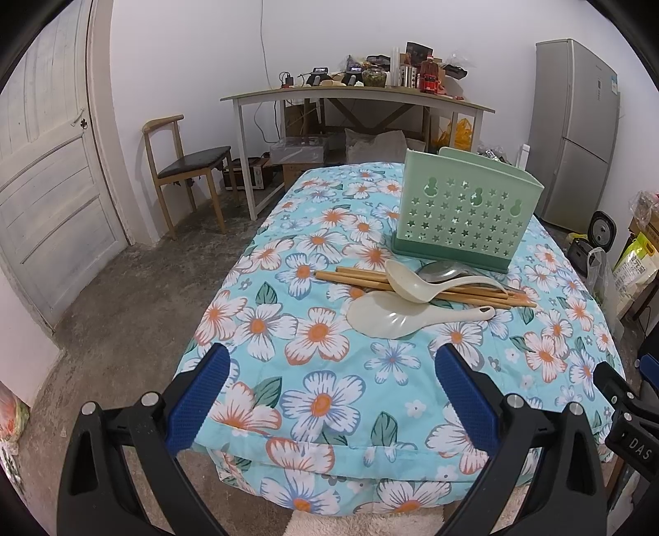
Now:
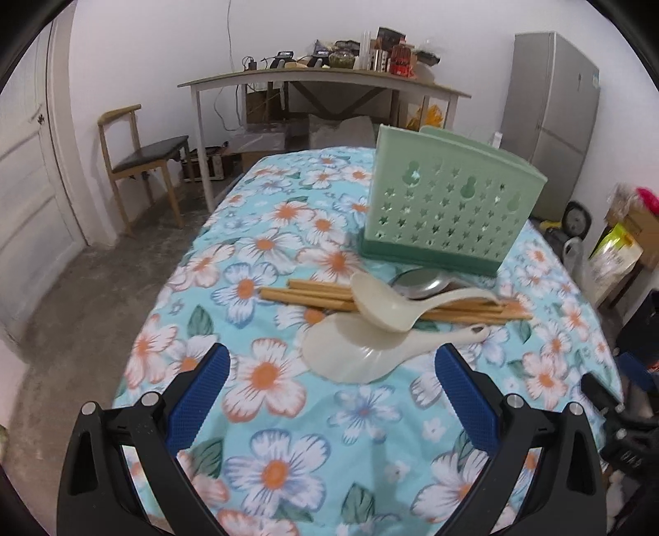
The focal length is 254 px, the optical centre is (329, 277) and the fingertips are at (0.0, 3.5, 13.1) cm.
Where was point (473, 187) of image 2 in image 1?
[480, 196]
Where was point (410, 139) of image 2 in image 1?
[429, 159]
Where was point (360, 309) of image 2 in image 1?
[392, 287]
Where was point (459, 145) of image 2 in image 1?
[467, 163]
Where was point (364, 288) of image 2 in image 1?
[395, 271]
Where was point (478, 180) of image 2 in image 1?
[484, 190]
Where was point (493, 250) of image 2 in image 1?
[502, 249]
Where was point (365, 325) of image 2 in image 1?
[395, 299]
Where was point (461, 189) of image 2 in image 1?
[471, 198]
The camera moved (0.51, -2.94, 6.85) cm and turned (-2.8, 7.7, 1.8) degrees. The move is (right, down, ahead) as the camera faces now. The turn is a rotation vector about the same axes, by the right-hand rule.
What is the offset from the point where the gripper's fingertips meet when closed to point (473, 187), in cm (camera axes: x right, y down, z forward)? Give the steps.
In image 1: (480, 196)
Lens distortion: too large to triangulate
Depth ≈ 20.7 cm
Right of the camera ≈ 14.0 cm
Down from the camera ≈ -8.8 cm
Offset = (right, down, depth) - fingertips = (14.0, -8.8, 20.7) - (0.0, 3.5, 13.1) = (14.0, -12.3, 7.6) cm
If I closed now, would that point be between the fingertips? no
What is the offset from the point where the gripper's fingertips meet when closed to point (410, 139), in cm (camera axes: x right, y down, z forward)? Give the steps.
In image 1: (429, 159)
Lens distortion: too large to triangulate
Depth ≈ 18.5 cm
Right of the camera ≈ 6.9 cm
Down from the camera ≈ -11.7 cm
Offset = (right, down, depth) - fingertips = (6.9, -11.7, 18.5) - (0.0, 3.5, 13.1) = (6.9, -15.2, 5.4) cm
If I closed now, would that point be between the fingertips? no
